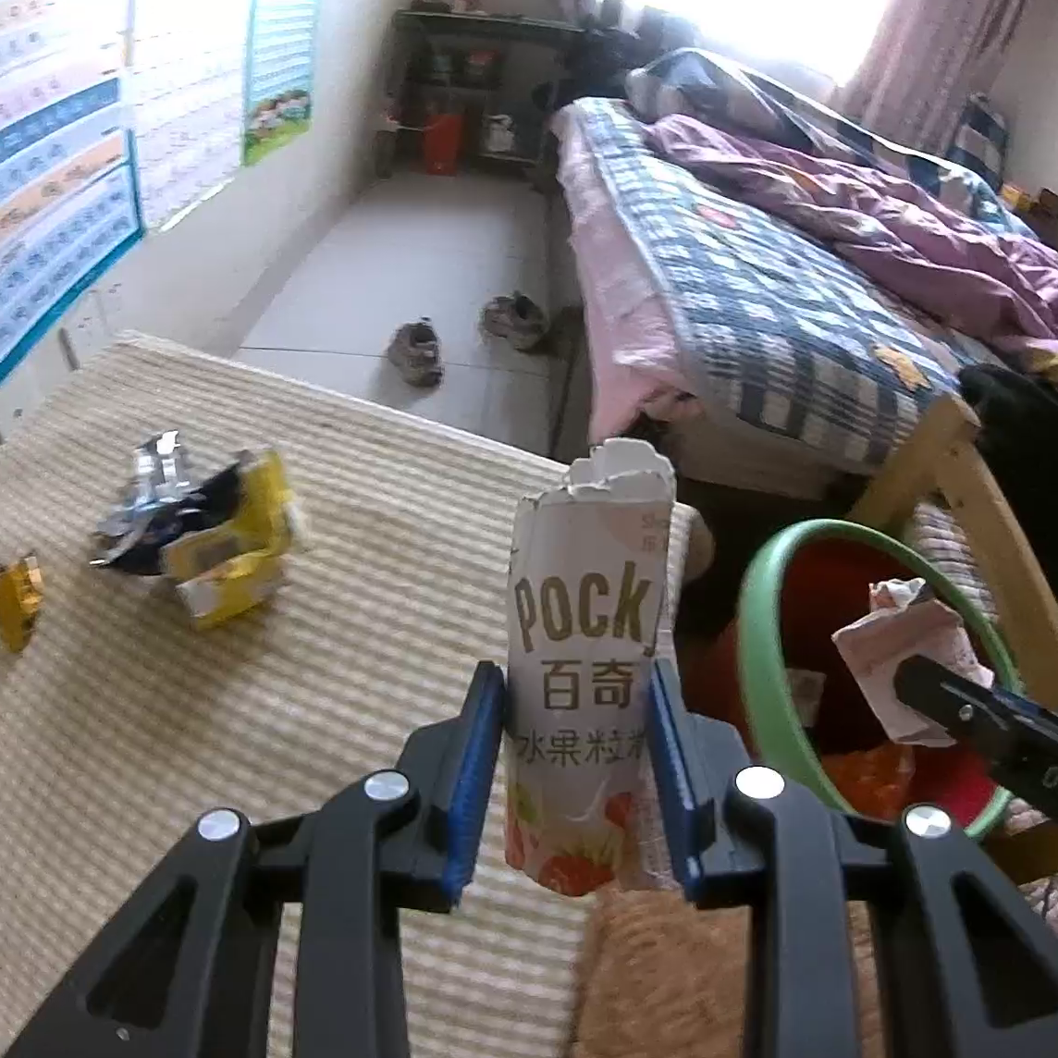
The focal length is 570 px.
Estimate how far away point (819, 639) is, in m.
0.45
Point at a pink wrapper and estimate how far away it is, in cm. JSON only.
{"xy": [906, 643], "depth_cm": 18.3}
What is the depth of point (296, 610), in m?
0.28
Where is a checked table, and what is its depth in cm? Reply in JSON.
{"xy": [117, 742], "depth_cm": 20.6}
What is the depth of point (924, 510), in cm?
50.2
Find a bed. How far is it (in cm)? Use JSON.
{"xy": [766, 269], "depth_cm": 62.8}
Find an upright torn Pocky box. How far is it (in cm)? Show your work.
Location: (585, 639)
Edges: (507, 664), (650, 671)
Size in the image = √((650 − 507)² + (671 − 664)²) = 143 px
Physical size ≈ 2.9 cm
Depth = focal length × physical size / size in the image = 570 × 2.9 / 143 = 11.6 cm
